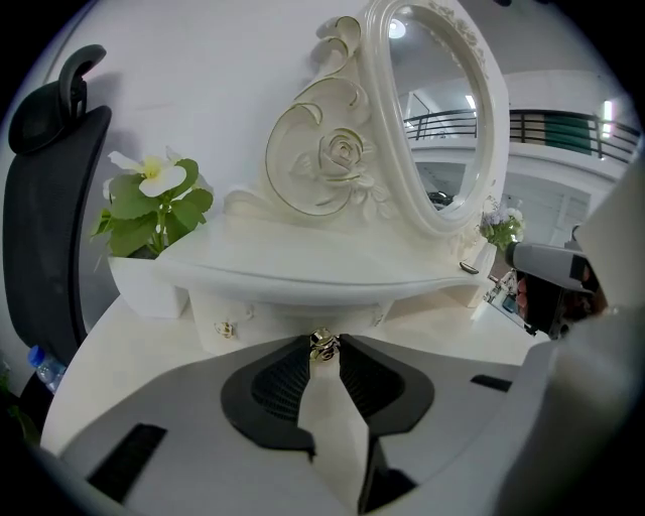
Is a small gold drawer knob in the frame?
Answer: Yes.
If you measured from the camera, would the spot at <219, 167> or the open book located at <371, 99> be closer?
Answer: Not found.
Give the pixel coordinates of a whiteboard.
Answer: Not in the image.
